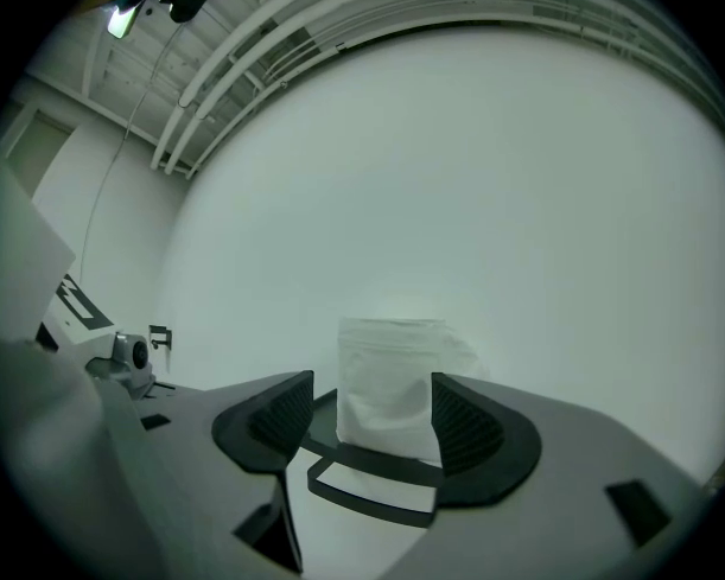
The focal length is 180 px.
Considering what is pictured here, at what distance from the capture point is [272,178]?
1.314 feet

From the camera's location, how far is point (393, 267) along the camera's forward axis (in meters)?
0.215

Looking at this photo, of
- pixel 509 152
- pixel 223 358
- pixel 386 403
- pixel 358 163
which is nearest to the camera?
pixel 386 403

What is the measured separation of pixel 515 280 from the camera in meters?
0.152

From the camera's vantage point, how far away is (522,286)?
0.148 meters

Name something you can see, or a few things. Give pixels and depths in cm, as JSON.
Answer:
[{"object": "roll", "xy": [389, 382], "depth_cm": 10.2}]

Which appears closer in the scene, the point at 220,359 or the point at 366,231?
the point at 366,231

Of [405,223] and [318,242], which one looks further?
[318,242]

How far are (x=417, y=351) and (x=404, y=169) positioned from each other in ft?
0.847

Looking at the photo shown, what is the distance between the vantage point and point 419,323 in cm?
11.3

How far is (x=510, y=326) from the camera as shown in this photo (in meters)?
0.148

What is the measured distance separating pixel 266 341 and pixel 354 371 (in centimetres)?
24.6

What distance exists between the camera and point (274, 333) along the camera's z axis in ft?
0.926

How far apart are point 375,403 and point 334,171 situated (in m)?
0.362

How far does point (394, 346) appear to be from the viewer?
10.7 centimetres

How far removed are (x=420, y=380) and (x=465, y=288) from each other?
0.388 feet

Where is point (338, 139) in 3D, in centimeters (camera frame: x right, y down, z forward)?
(-5.4, -33.0, 32.1)

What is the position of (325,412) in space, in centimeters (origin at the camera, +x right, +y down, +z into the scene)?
(-3.7, 12.2, 15.8)
